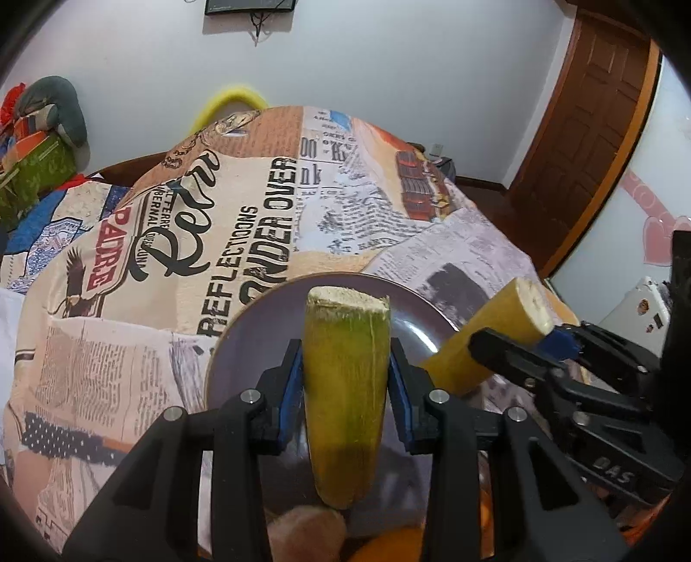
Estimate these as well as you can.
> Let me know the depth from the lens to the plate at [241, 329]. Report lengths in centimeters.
~17.4 cm.
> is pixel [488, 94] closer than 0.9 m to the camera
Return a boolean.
False
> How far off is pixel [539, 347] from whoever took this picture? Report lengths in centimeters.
~12.3 cm.
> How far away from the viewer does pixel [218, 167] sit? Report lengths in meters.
~0.362 m.
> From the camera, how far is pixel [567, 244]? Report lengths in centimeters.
~96.6 cm.
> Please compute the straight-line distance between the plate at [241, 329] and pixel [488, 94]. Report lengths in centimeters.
~198.7 cm.
